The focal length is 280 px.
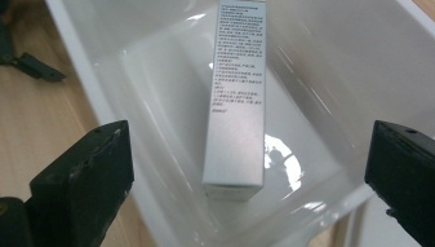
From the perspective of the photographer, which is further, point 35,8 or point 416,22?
point 35,8

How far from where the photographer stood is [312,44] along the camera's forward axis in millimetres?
257

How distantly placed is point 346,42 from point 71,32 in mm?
200

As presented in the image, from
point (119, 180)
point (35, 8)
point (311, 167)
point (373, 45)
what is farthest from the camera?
point (35, 8)

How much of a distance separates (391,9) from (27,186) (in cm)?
32.6

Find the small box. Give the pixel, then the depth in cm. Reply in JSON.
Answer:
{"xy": [235, 98], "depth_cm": 17.0}

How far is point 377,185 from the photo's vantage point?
89mm

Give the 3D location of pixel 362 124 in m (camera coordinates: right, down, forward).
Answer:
(0.128, 0.001, 0.246)

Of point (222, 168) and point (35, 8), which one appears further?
point (35, 8)

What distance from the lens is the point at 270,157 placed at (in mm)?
257

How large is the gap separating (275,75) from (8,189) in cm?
27.2

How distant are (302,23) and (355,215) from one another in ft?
0.561

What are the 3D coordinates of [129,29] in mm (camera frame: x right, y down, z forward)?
(-89, -95, 283)

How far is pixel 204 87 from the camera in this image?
11.15 inches

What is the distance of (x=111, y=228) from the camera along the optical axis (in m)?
0.242

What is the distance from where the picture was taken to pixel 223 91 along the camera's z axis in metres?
0.172

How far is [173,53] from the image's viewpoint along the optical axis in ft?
0.977

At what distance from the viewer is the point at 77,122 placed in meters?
0.277
